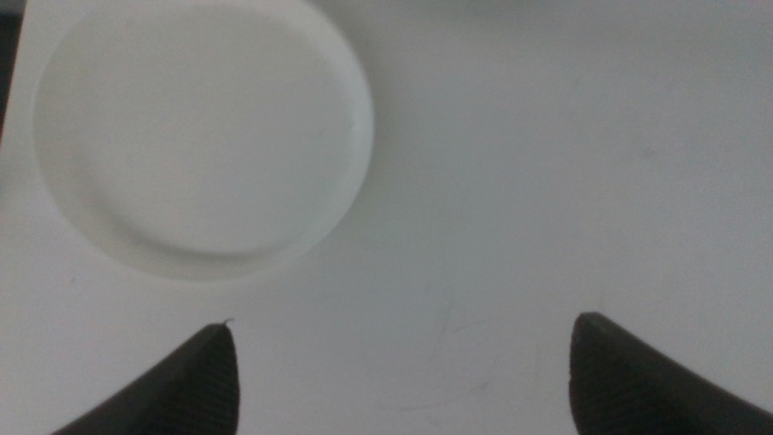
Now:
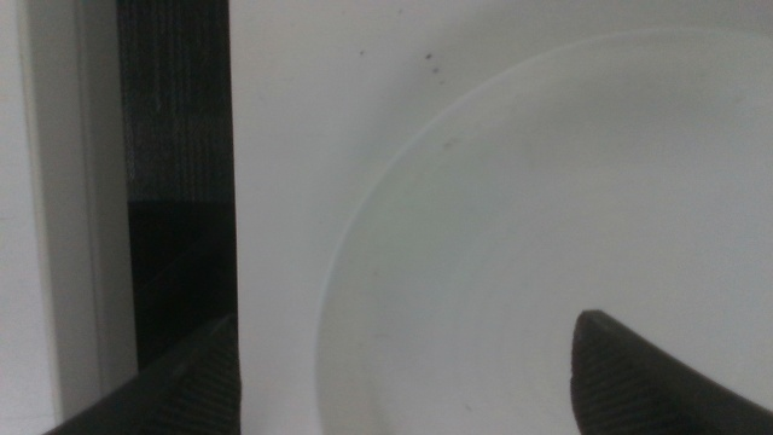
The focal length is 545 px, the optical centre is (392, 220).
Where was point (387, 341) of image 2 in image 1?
[95, 123]
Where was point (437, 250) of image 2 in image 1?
[129, 76]
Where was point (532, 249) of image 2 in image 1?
[178, 79]
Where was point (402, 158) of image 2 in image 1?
[116, 31]
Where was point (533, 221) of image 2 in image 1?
[179, 65]
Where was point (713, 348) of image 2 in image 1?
[272, 137]
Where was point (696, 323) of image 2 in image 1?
[262, 122]
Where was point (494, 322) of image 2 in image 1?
[156, 116]
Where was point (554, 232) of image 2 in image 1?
[190, 71]
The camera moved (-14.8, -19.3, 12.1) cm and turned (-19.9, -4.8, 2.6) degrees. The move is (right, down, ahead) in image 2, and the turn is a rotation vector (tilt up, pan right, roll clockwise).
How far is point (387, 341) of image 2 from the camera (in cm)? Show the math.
Match in image 1: (95, 123)
Lens distortion: small
Corrected for the turn = (95, 123) rotated by (19.9, 4.8, -2.6) degrees = (110, -70)
Disparity in y = -70 − 341 = -411 px
Pixels from centre = -70 − 220 = -290 px
Depth = (focal length × move down − pixels from centre × move ahead) ÷ disparity = (545 × (-19.3) − (-290) × 12.1) ÷ (-411) = (-10518.5 − (-3509)) ÷ (-411) = -7009.5 ÷ (-411) = 17.1 cm
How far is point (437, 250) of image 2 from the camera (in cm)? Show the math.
Match in image 1: (129, 76)
Lens distortion: small
Corrected for the turn = (129, 76) rotated by (19.9, 4.8, -2.6) degrees = (134, -132)
Disparity in y = -132 − 250 = -382 px
Pixels from centre = -132 − 220 = -352 px
Depth = (focal length × move down − pixels from centre × move ahead) ÷ disparity = (545 × (-19.3) − (-352) × 12.1) ÷ (-382) = (-10518.5 − (-4259.2)) ÷ (-382) = -6259.3 ÷ (-382) = 16.4 cm
